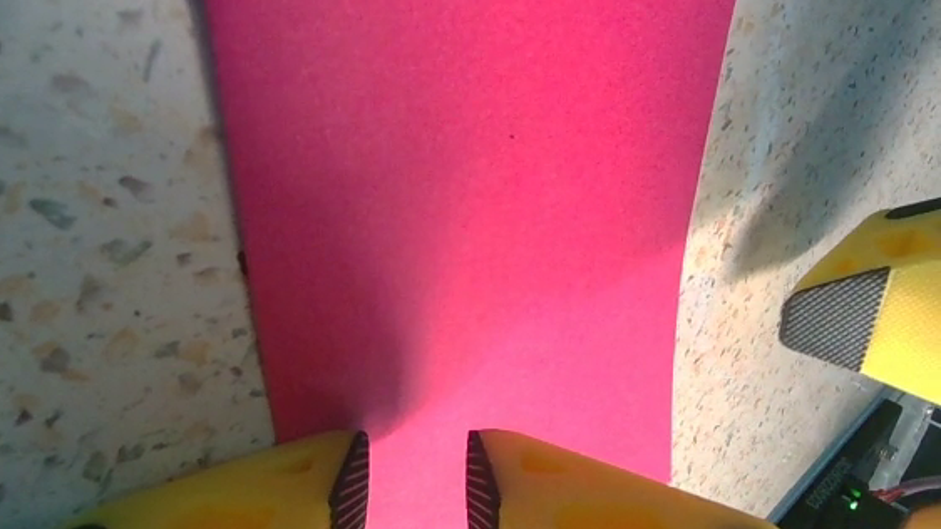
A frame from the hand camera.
Say whether the pink sheet located at (469, 15) is less than 14 cm from the pincer tips. Yes or no?
yes
